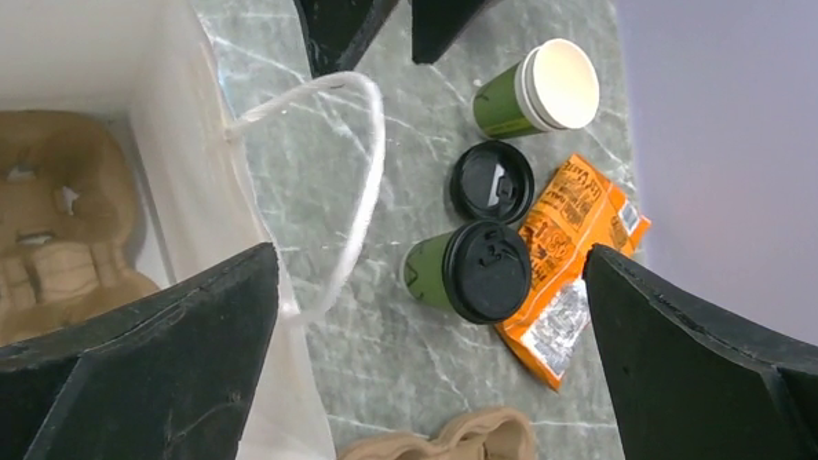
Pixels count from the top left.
Ignoring sideways offset, the takeout coffee @ [475, 267] is ahead of the fingertips along the gripper's pointing direction by 159mm.
Ignoring sideways offset, the loose black lid @ [492, 183] is ahead of the fingertips along the gripper's pointing direction by 302mm.
Ignoring sideways offset, the brown cup carrier @ [55, 221] is ahead of the fingertips along the gripper's pointing direction by 136mm.
Ignoring sideways offset, the lidless white-and-green cup @ [544, 90] is ahead of the fingertips along the gripper's pointing direction by 320mm.
To center on the brown cup carrier @ [55, 221], the arm must translate left.
The side offset from the fingertips to the lidless white-and-green cup @ [544, 90] works out to 91mm to the right.
